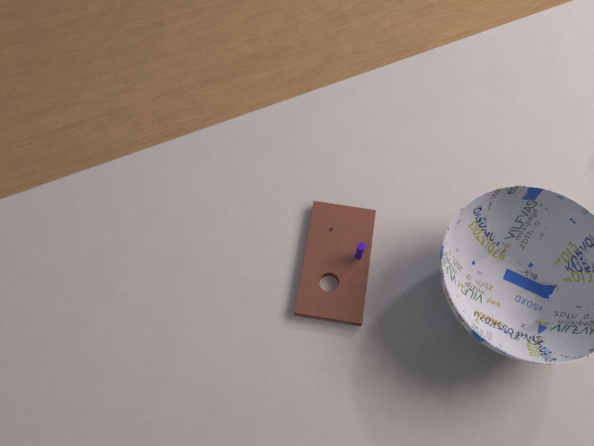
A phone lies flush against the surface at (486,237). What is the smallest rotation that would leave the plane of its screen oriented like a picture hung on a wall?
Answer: 39 degrees
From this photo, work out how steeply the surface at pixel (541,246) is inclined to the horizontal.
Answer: 51 degrees
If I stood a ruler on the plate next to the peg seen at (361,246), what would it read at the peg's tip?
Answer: 45 mm
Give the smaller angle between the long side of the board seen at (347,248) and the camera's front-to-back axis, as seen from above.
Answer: 10 degrees
